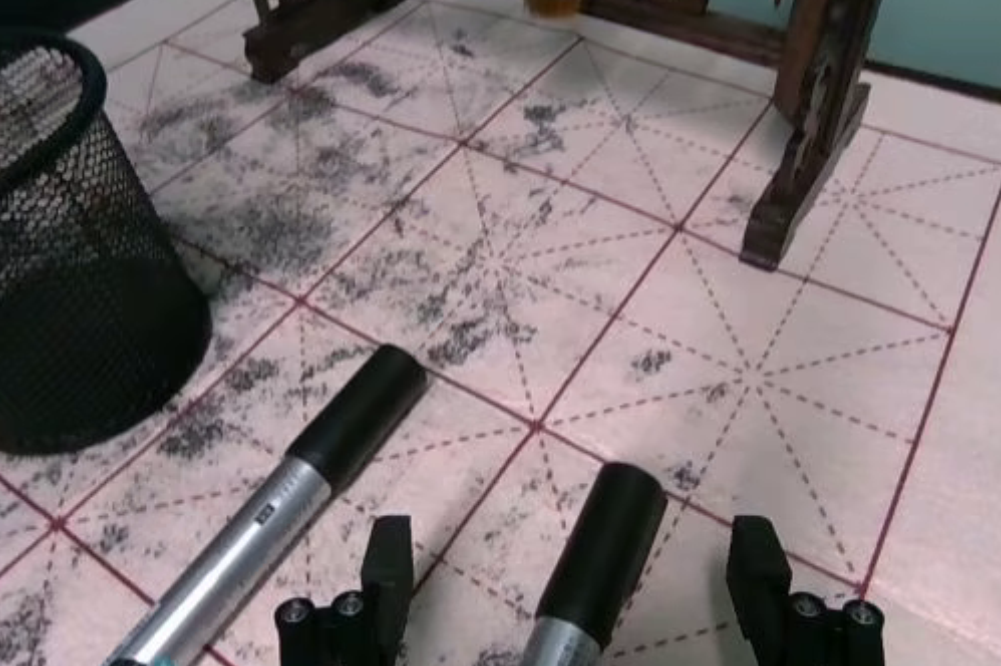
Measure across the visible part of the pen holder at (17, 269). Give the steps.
Real span ≈ 12.5 cm
Edge pixels: (55, 35), (55, 452)
Span in the image = 452 - 35 = 417 px
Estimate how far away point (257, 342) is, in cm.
27.1
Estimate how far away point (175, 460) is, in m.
0.240
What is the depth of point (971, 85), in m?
0.356
